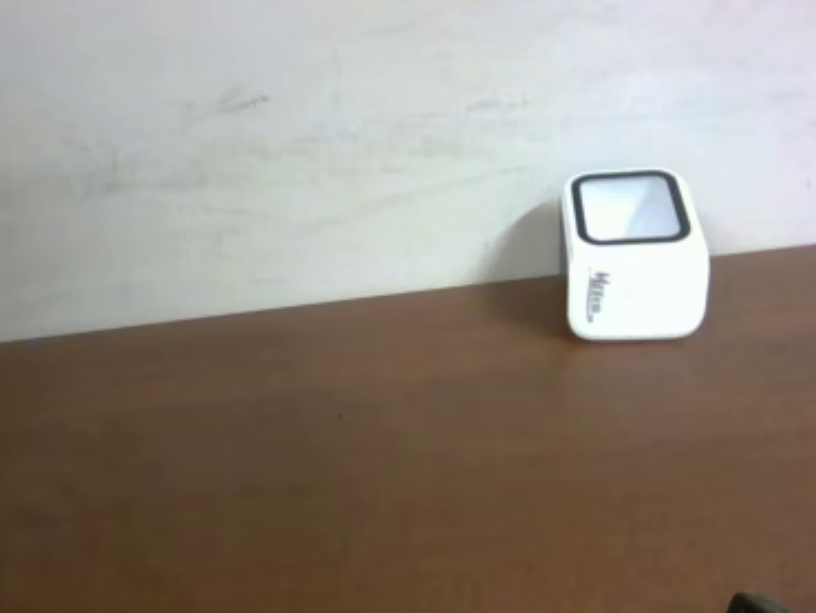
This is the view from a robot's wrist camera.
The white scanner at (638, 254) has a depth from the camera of 481 millimetres.
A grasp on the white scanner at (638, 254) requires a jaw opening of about 89 millimetres.
